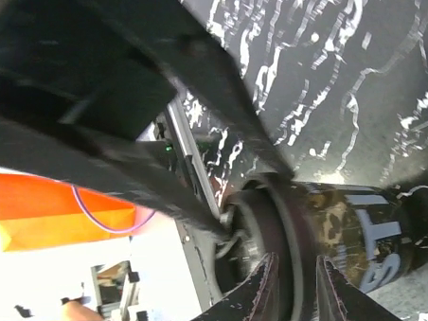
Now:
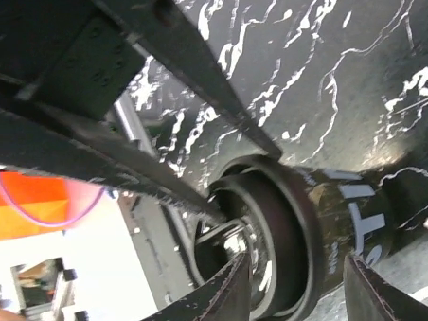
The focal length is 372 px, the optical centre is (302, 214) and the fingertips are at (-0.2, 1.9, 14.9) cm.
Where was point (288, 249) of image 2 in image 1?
[283, 263]
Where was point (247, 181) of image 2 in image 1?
[255, 197]
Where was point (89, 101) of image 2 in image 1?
[125, 125]
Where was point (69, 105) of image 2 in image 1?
[107, 128]
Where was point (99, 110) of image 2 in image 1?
[135, 132]
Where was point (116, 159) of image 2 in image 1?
[134, 177]
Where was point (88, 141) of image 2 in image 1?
[111, 160]
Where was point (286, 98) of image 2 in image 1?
[314, 117]
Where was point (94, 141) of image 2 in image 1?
[117, 160]
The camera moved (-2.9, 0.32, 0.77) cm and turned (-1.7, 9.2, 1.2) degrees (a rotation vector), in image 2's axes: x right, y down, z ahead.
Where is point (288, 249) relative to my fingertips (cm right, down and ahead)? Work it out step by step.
Match in image 1: (283, 263)
Lens distortion: small
Corrected for the turn = (283, 263) rotated by (1.7, -9.2, -1.2) degrees = (223, 254)
Disparity in x = 223 − 288 = -65 px
Pixels from centre = 223 − 302 = -79 px
Depth = (focal length × move right − pixels from centre × move ahead) / disparity = (372 × (-2.9) − (-79) × 0.77) / (-65) = (-1078.8 − (-60.83)) / (-65) = -1017.97 / (-65) = 15.7 cm
Right of the camera = (x − centre x) × depth / focal length = (288 − 302) × 15.7 / 372 = -0.6 cm
Down from the camera = (y − centre y) × depth / focal length = (249 − 214) × 15.7 / 372 = 1.5 cm
From the fingertips = (right, down, depth) − fingertips = (-0.6, 1.5, 15.7) − (-0.2, 1.9, 14.9) = (-0.4, -0.4, 0.8) cm
Is that point where the fingertips would close? maybe
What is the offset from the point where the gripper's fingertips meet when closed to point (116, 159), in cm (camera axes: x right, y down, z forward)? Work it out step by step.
Match in image 1: (134, 177)
Lens distortion: small
Corrected for the turn = (134, 177) rotated by (1.7, -9.2, -1.2) degrees = (54, 166)
Disparity in x = 54 − 116 = -62 px
Pixels from centre = 54 − 302 = -248 px
Depth = (focal length × move right − pixels from centre × move ahead) / disparity = (372 × (-2.9) − (-248) × 0.77) / (-62) = (-1078.8 − (-190.96)) / (-62) = -887.84 / (-62) = 14.3 cm
Right of the camera = (x − centre x) × depth / focal length = (116 − 302) × 14.3 / 372 = -7.2 cm
Down from the camera = (y − centre y) × depth / focal length = (159 − 214) × 14.3 / 372 = -2.1 cm
From the fingertips = (right, down, depth) − fingertips = (-7.2, -2.1, 14.3) − (-0.2, 1.9, 14.9) = (-7.0, -4.0, -0.6) cm
Is that point where the fingertips would close? no
